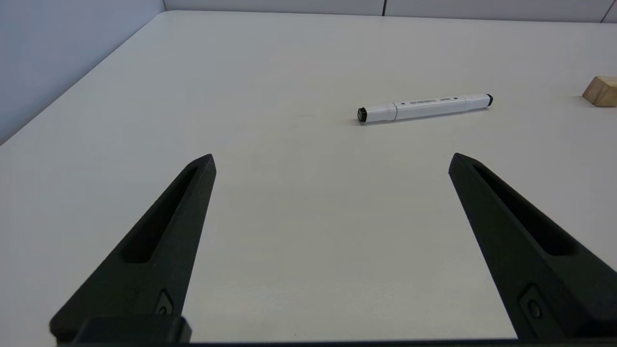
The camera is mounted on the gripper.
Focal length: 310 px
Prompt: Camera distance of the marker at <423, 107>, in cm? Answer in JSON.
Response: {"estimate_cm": 31.3}

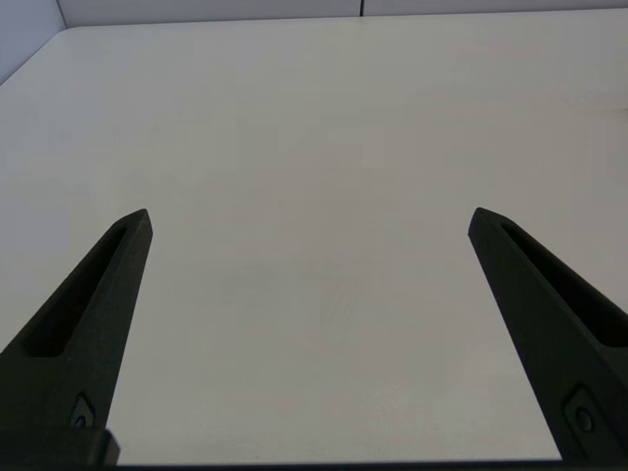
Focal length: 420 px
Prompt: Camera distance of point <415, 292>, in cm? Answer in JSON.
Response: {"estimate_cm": 22.4}

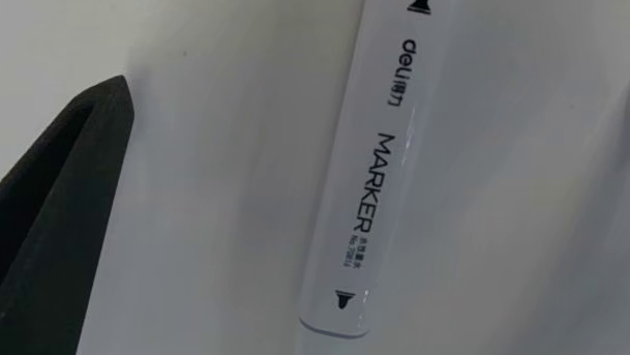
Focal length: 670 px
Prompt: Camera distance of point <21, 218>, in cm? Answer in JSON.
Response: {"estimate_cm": 9.0}

